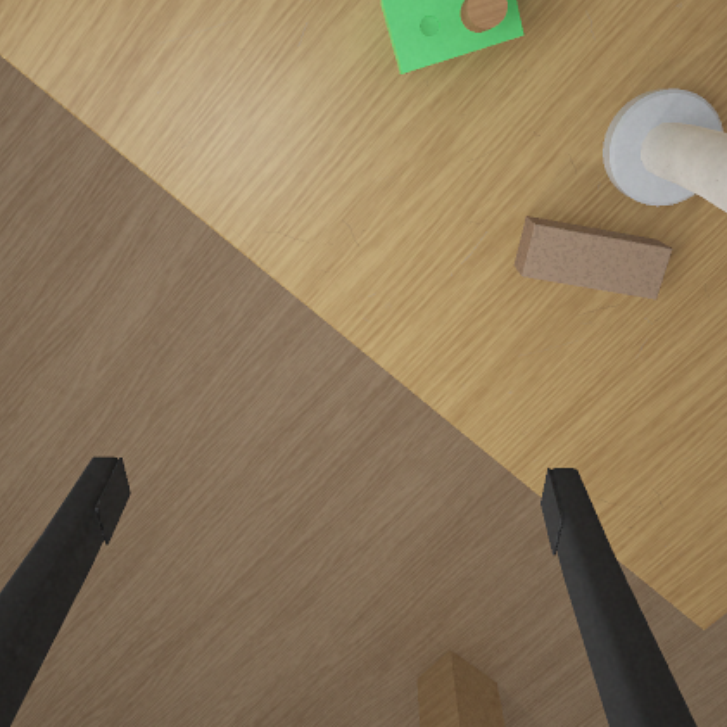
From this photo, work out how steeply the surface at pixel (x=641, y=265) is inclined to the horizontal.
0°.
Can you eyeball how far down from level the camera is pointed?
67°.
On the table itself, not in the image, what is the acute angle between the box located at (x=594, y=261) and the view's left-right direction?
9°.
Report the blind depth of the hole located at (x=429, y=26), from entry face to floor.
0.5 cm.
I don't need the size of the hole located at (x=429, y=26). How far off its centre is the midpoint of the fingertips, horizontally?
12.9 cm.
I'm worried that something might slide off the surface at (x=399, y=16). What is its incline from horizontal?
1°.
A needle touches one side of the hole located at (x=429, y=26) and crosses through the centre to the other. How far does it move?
1.3 cm.
